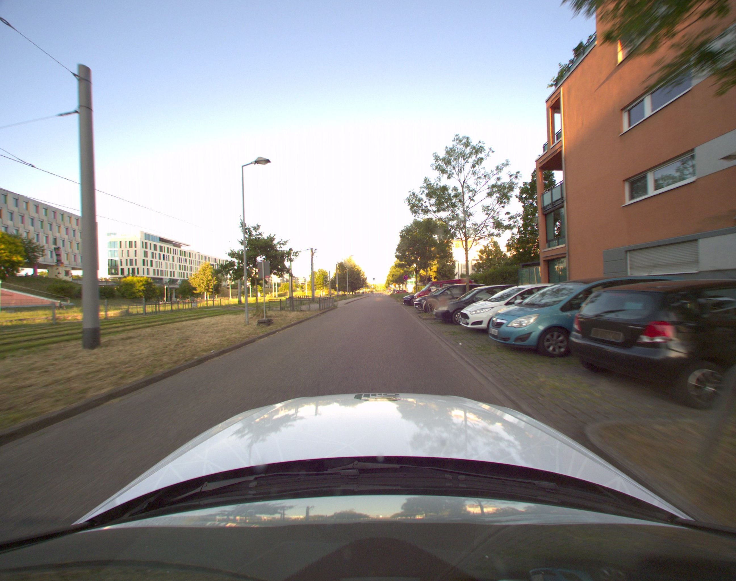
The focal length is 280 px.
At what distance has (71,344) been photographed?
8067 millimetres

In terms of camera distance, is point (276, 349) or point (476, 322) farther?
point (476, 322)

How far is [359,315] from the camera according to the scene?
54.2ft

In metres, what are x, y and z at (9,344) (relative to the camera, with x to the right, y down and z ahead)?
(-10.79, 1.62, 8.18)

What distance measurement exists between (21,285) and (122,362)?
72.9m

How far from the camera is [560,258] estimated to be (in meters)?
15.6

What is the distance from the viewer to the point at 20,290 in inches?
1880

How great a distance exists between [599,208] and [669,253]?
3.67 meters

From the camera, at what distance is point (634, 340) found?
3609 mm

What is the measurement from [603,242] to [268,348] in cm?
1424

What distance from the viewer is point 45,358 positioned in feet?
20.8

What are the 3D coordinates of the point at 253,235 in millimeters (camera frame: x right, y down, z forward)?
(-6439, -2851, 14891)

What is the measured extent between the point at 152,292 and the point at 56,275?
16465 millimetres

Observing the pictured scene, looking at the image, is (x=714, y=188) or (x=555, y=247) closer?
(x=714, y=188)

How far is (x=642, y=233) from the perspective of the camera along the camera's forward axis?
10.3 m

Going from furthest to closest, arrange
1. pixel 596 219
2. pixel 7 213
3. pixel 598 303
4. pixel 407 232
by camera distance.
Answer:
1. pixel 7 213
2. pixel 407 232
3. pixel 596 219
4. pixel 598 303

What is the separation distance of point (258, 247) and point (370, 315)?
697cm

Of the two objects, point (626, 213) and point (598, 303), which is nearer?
point (598, 303)

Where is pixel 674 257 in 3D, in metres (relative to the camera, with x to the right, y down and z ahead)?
(10.19, -1.06, 9.31)

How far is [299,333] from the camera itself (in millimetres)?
10211

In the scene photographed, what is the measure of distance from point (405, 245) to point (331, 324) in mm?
17116

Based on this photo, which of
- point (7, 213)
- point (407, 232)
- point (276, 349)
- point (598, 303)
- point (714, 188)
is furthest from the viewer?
point (7, 213)

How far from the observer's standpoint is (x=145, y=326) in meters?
11.8
